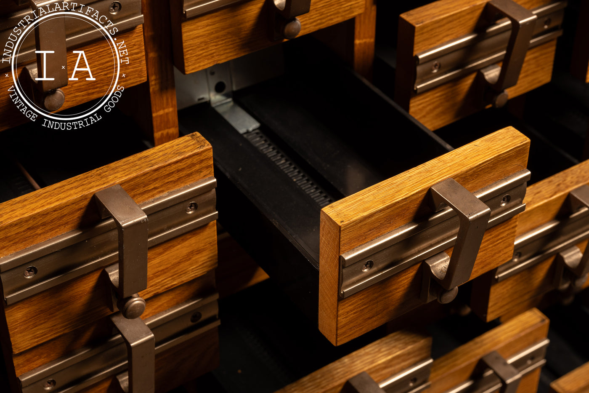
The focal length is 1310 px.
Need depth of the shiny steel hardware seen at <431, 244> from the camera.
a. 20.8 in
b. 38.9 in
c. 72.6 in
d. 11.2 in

b. 38.9 in

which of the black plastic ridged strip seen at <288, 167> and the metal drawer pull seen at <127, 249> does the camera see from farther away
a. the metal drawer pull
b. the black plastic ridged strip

b. the black plastic ridged strip

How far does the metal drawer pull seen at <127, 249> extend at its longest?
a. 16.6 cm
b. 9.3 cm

b. 9.3 cm

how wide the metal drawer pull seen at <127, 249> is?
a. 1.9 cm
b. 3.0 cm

a. 1.9 cm

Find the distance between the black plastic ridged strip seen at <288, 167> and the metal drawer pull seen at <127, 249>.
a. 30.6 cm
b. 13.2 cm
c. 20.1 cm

a. 30.6 cm

